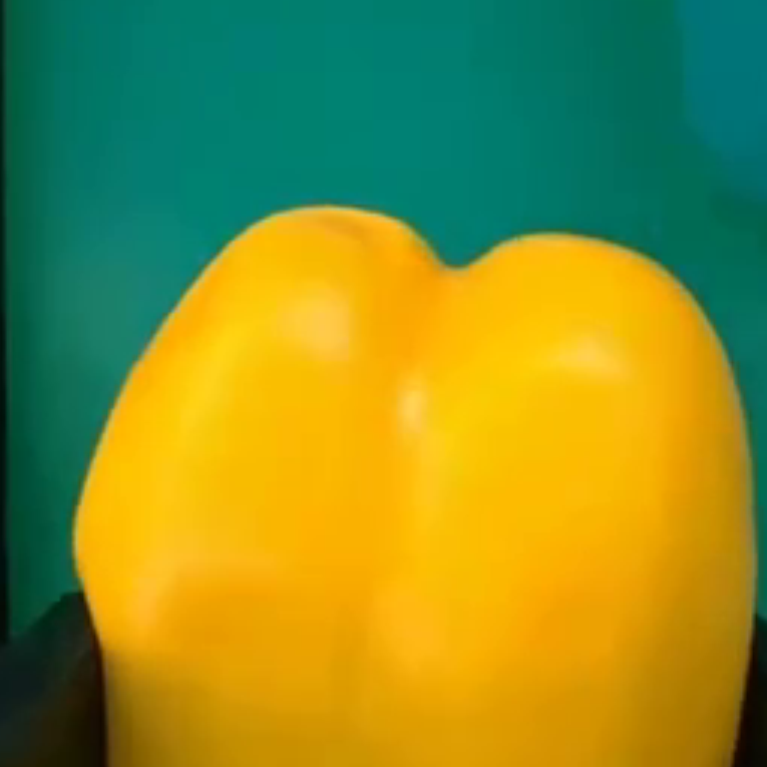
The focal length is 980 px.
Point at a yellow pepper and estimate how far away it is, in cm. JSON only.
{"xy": [413, 512], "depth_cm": 7.7}
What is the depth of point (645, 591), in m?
0.07
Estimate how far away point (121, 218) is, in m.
0.16
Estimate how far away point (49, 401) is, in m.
0.16
